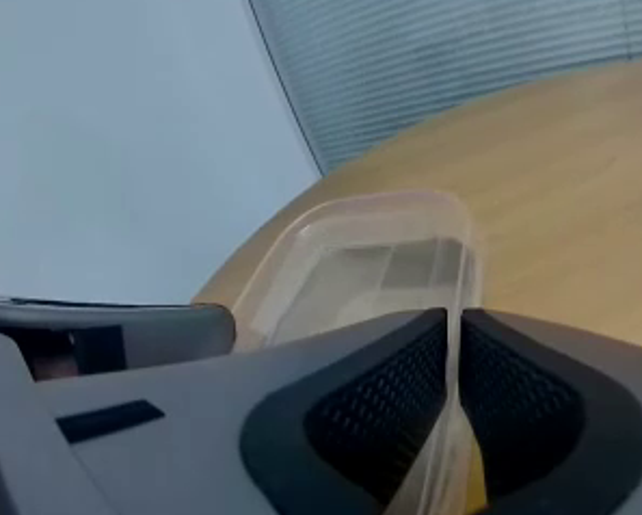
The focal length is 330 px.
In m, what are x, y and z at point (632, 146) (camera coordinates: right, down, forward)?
(0.287, -0.089, 0.200)

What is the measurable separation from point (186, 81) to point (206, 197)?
1.086 feet

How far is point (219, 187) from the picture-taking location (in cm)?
101.2

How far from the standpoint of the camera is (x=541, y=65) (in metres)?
0.471

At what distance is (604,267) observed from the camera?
15.4 centimetres

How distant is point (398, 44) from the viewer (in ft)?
2.019

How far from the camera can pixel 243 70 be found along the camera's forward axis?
2.828 feet

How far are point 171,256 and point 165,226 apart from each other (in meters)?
0.080

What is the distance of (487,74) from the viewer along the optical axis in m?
0.551

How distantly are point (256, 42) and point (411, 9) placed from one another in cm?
43.1

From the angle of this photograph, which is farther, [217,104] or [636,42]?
[217,104]

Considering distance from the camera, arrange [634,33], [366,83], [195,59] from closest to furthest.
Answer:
[634,33], [366,83], [195,59]

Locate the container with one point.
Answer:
(349, 269)

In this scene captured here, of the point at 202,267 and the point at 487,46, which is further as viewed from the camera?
the point at 202,267

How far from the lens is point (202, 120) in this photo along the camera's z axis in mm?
937

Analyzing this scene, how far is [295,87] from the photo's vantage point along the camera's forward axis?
0.862 metres

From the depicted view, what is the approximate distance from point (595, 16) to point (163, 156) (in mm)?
1088

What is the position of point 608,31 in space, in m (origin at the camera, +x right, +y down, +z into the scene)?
(0.514, -0.407, 0.342)
